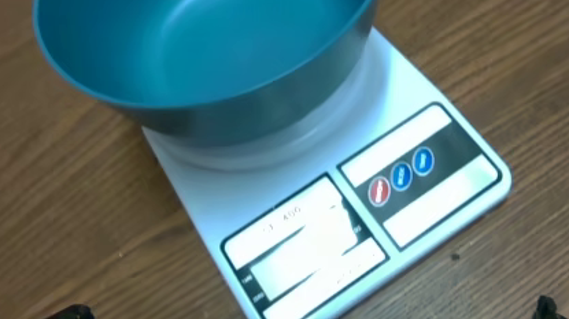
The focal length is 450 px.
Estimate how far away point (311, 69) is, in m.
0.17
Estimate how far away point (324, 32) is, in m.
0.26
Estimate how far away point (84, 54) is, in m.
0.22
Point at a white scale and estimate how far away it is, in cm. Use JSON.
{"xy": [324, 203], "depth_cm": 23.2}
